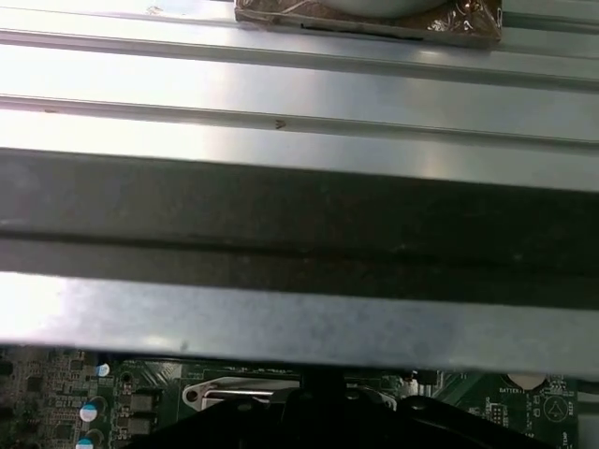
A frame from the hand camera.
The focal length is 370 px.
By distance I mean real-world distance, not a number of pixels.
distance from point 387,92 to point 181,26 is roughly 13.0cm
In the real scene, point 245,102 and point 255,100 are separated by 0.6cm, point to point.
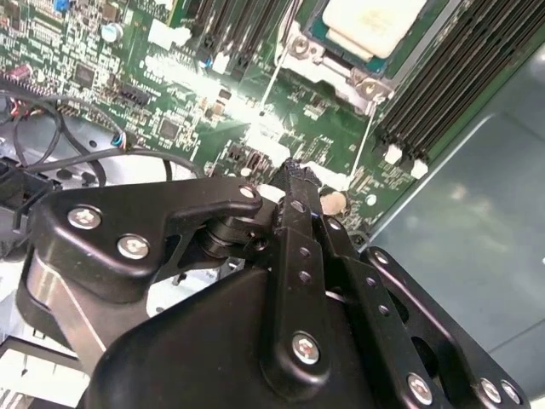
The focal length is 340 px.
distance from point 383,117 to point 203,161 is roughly 12.2cm
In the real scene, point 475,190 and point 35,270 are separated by 23.0cm, point to point.
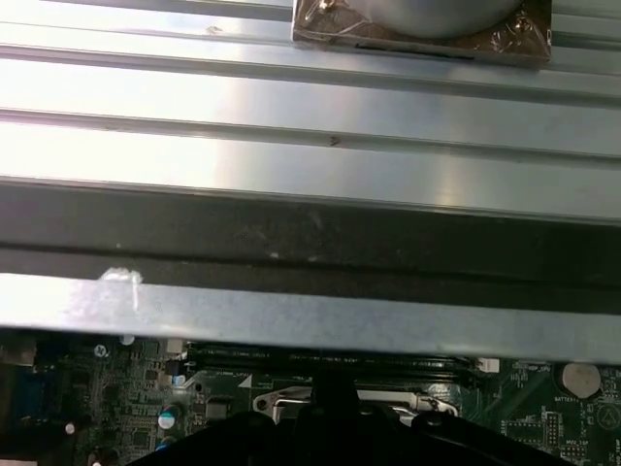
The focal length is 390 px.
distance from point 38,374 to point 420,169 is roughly 23.1cm
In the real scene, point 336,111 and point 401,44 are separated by 5.7cm, point to point.
